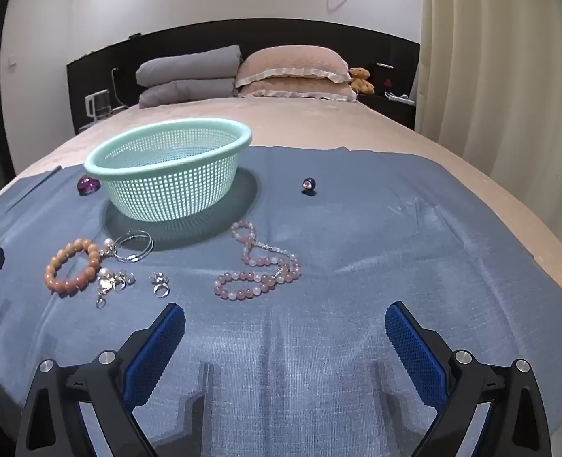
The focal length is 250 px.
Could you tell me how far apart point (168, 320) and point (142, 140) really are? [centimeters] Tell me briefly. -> Point (168, 320) and point (142, 140) sit about 32.1 cm from each other.
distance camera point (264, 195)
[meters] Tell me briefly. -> Point (264, 195) has a depth from the camera of 0.292 m.
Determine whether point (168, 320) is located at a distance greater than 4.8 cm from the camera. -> Yes
